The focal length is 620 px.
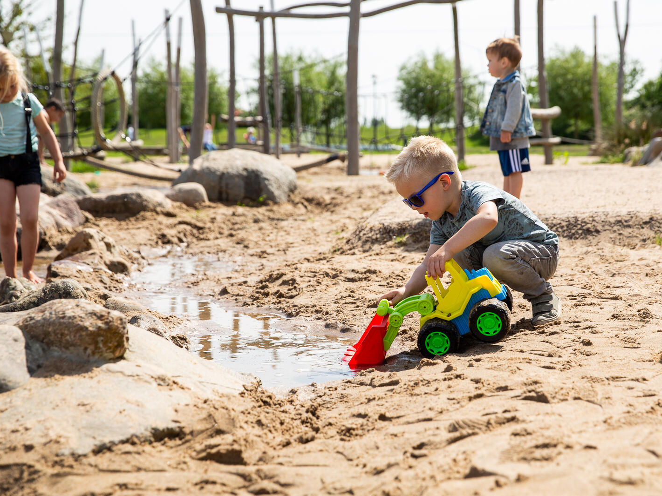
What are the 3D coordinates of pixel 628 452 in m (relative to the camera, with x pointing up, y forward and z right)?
(-0.53, 1.61, 0.77)

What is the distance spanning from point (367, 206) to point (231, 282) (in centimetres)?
391

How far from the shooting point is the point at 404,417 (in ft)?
7.03

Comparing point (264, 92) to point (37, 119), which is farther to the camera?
point (264, 92)

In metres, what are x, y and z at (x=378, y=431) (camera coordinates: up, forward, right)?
(-0.61, 2.07, 0.16)

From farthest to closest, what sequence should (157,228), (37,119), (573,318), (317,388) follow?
1. (157,228)
2. (37,119)
3. (573,318)
4. (317,388)

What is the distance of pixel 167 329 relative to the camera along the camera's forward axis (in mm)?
3381

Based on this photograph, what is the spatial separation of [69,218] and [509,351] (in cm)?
624

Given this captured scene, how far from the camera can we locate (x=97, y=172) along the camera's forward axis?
52.4 feet

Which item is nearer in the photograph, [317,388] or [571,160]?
[317,388]

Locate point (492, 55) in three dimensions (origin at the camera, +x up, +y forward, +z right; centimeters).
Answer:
(163, 528, 137)

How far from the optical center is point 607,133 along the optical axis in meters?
16.0

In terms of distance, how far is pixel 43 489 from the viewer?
5.56ft

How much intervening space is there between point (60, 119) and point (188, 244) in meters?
8.39

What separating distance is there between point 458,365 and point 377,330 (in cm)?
50

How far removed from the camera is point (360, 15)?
12.2 meters

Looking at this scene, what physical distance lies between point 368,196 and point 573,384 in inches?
294

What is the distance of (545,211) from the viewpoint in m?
5.55

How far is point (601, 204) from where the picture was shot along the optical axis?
18.9 ft

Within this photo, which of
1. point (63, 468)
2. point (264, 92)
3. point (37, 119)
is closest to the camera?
point (63, 468)

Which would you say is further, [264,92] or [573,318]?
[264,92]

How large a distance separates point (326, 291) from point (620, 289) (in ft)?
6.12

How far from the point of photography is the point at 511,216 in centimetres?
323
